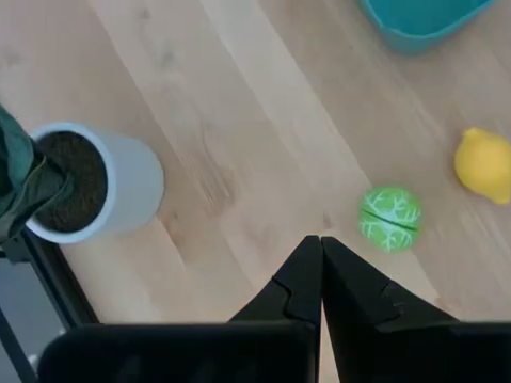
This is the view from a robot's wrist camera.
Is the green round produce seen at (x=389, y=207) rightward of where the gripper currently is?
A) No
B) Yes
B
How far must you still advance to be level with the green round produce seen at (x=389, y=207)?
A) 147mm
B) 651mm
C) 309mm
A
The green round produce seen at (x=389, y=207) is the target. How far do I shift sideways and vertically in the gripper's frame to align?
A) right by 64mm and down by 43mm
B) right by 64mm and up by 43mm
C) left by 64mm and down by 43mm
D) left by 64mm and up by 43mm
A
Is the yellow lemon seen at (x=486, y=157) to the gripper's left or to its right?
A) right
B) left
A
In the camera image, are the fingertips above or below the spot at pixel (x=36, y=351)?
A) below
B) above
B
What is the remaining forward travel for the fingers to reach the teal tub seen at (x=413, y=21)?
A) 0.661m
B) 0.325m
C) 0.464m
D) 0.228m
D
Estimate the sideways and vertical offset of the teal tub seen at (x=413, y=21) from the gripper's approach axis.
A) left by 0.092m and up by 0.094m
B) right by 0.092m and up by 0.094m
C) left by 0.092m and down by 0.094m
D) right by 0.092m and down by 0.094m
B
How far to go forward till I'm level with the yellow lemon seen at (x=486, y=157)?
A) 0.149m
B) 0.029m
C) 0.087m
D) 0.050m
A
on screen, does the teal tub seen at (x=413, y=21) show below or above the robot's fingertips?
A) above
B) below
A
